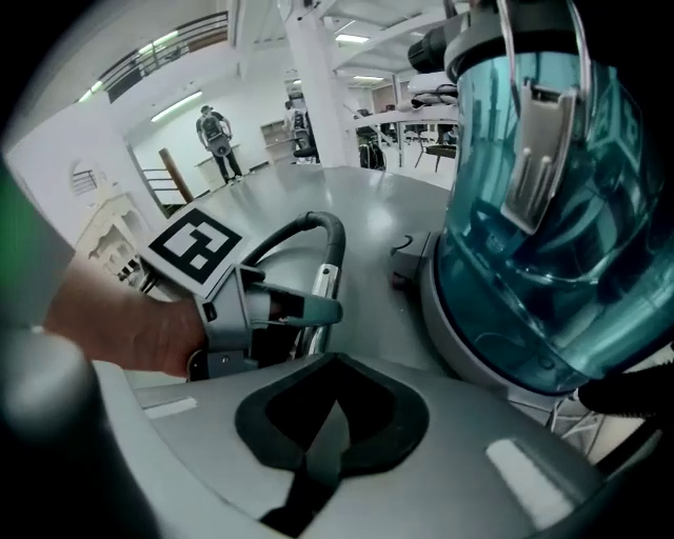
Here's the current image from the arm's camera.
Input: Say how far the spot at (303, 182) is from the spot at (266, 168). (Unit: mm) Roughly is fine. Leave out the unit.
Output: 2509
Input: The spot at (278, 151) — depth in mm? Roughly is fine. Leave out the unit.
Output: 3415
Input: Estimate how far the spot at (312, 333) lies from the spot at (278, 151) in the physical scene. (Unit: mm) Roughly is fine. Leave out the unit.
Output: 4825
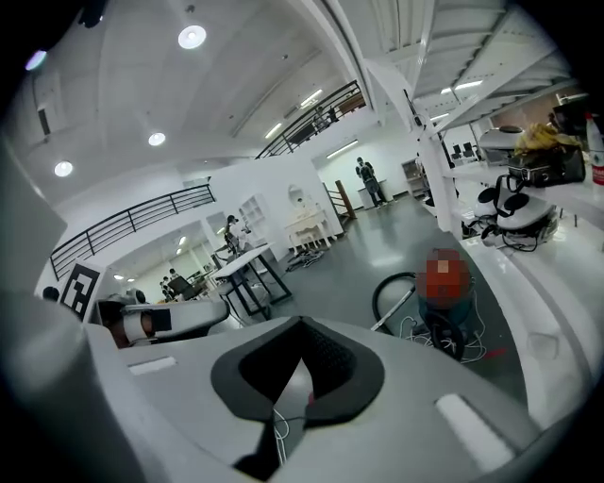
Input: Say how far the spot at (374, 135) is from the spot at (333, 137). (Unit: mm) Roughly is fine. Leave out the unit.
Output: 1603
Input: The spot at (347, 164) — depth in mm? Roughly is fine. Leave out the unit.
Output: 4691
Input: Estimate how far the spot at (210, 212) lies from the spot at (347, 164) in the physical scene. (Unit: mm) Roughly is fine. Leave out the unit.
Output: 5251
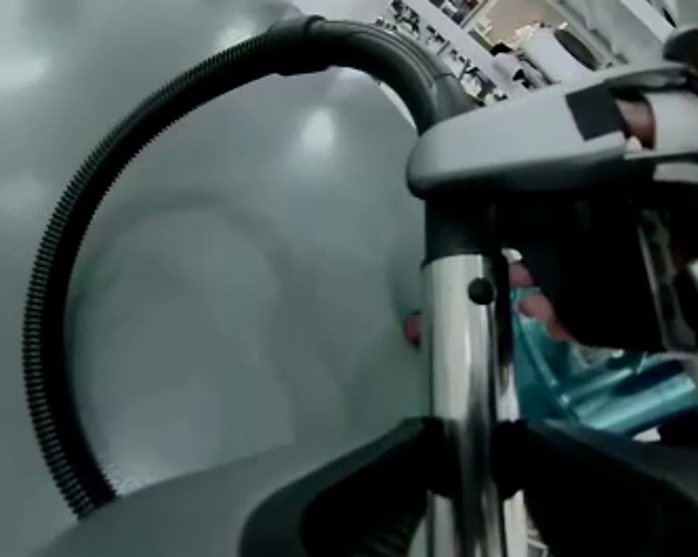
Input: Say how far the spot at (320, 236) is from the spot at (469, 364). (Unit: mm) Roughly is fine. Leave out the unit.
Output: 419
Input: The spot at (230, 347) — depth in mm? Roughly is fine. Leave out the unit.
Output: 350
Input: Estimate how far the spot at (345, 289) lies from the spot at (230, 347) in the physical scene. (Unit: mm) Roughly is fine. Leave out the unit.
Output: 175
